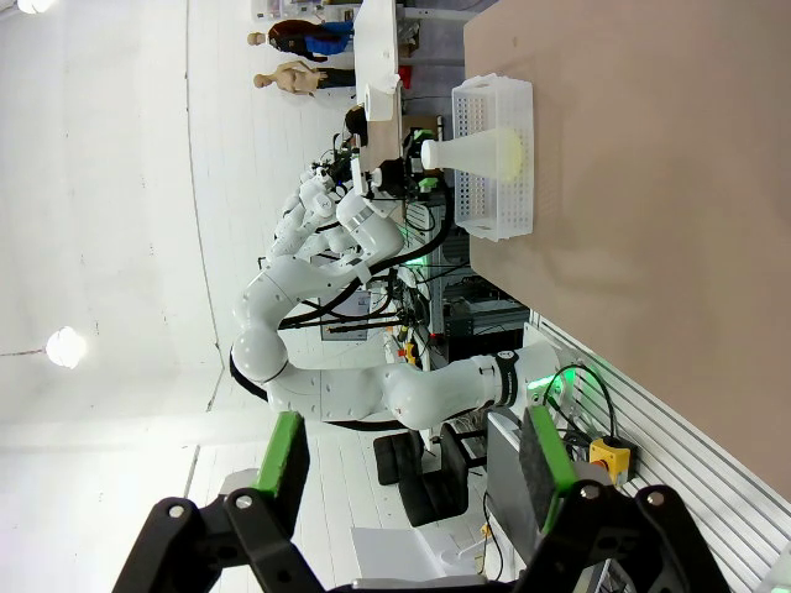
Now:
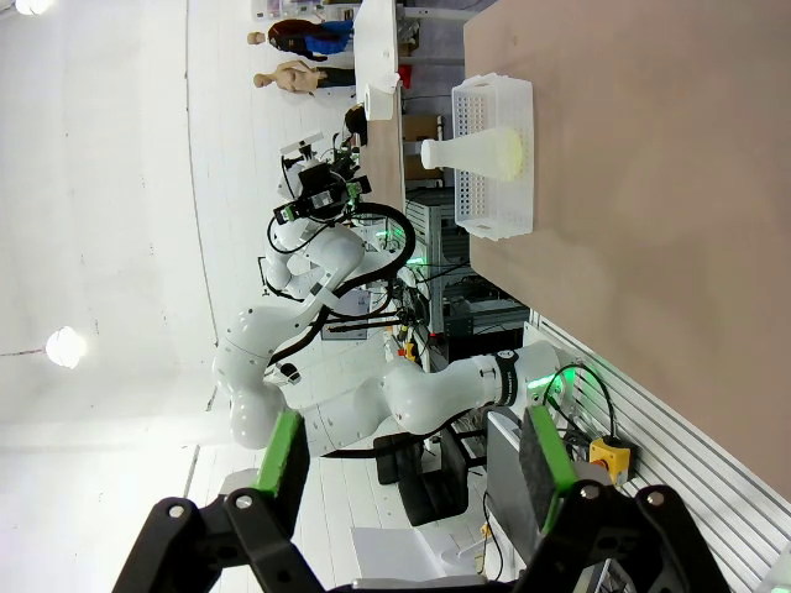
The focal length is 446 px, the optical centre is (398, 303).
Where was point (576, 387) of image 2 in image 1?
[576, 387]
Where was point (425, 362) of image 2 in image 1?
[425, 362]
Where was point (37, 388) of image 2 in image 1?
[37, 388]
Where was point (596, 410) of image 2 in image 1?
[596, 411]
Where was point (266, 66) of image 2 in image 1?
[266, 66]
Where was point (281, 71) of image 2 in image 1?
[281, 71]
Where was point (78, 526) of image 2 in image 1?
[78, 526]
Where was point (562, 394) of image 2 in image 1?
[563, 395]
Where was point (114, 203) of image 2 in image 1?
[114, 203]
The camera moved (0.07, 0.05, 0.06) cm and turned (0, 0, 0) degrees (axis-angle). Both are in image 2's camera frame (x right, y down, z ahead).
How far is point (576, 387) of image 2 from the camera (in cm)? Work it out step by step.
In image 1: (576, 387)
Lens distortion: too large to triangulate
Depth by eye ≈ 90.4 cm
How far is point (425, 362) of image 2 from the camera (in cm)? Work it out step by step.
In image 1: (425, 362)
Lens distortion: small
Without the rotation = (425, 362) rotated by (0, 0, 0) degrees = (425, 362)
Shift in x = 425 - 425 = 0 px, too small to triangulate
Depth by eye ≈ 207.4 cm
